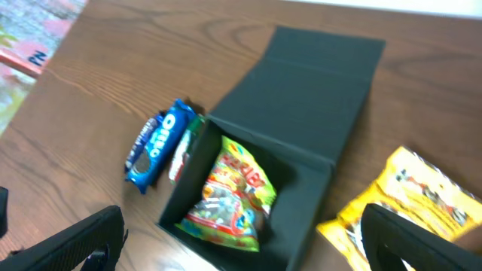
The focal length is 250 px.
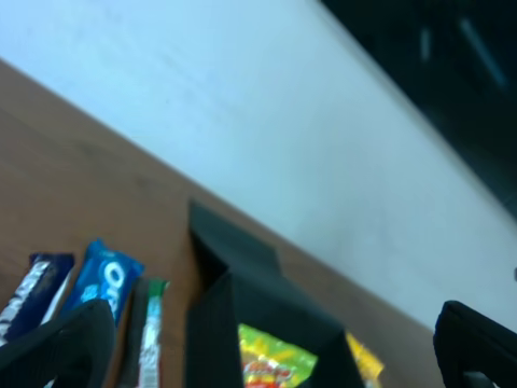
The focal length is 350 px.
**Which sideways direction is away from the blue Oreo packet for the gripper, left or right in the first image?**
Right

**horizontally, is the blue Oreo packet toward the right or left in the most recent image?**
Left

